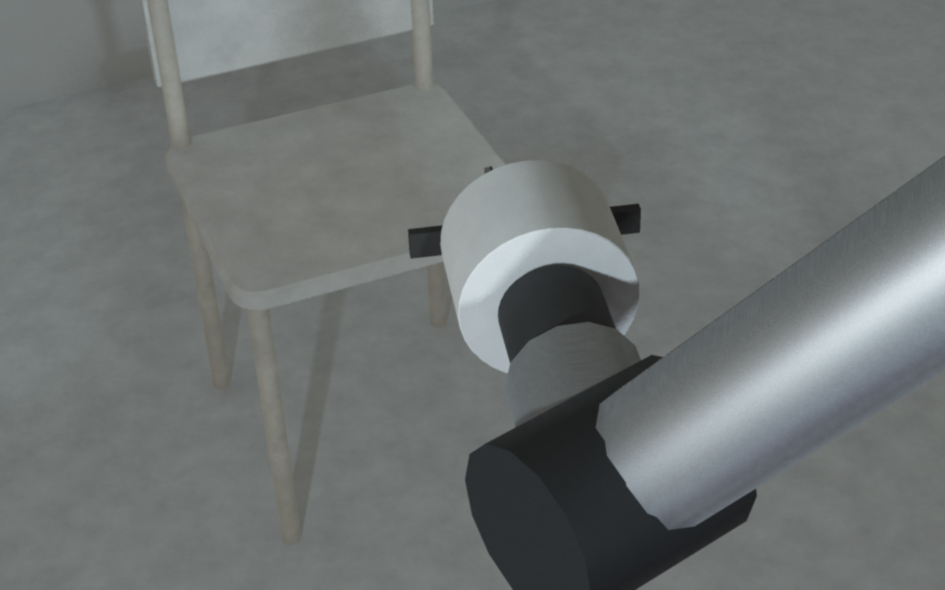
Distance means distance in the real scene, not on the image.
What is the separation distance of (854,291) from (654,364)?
0.319 feet

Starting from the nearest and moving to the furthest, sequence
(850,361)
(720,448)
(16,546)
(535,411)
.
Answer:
1. (850,361)
2. (720,448)
3. (535,411)
4. (16,546)

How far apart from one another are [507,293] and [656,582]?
5.247 feet

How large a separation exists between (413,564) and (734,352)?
1.77 m

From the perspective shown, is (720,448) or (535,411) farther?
(535,411)

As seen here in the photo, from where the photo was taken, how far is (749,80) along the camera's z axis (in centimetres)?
333.8

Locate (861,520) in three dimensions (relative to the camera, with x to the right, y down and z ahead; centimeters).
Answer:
(56.4, 32.7, 233.1)

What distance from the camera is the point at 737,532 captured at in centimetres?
232.1

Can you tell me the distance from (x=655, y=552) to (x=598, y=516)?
0.03 m

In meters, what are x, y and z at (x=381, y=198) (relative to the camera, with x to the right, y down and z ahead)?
(-0.125, -0.133, 2.213)

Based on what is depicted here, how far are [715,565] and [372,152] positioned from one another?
0.76m

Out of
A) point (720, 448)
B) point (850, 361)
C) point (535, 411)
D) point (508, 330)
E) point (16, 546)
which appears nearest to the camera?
point (850, 361)

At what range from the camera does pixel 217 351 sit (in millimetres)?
2565

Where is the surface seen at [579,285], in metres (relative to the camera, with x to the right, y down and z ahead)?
(0.047, -0.004, 0.711)

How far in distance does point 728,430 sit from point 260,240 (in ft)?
5.32

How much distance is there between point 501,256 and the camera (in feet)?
2.35

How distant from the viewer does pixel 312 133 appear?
2354 millimetres

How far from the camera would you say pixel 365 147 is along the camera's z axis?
91.34 inches

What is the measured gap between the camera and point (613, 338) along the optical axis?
26.54 inches

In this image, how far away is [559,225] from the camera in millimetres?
714

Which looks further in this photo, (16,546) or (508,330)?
(16,546)

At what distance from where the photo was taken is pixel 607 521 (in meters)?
0.59

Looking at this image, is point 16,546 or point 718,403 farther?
point 16,546
